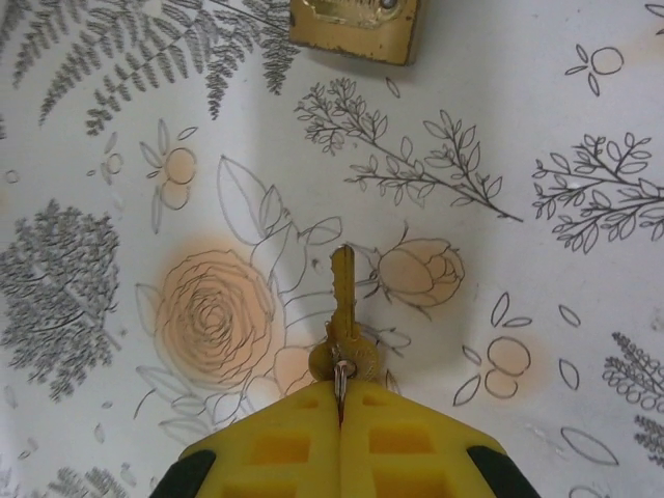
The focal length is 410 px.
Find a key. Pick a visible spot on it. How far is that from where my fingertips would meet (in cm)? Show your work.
Where the fingertips would meet: pixel (340, 403), depth ≈ 9.3 cm
Key: pixel (344, 344), depth ≈ 9.5 cm
Ahead = object depth − fingertip depth = 9.5 − 9.3 = 0.2 cm
Right of the fingertips ≈ 0.1 cm
Down from the fingertips ≈ -1.3 cm
Total distance = √(ahead² + right² + down²) = √(0.2² + 0.1² + (-1.3)²) = 1.3 cm
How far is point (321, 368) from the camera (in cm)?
9.8
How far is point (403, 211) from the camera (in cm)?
9.4
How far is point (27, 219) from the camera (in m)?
0.13
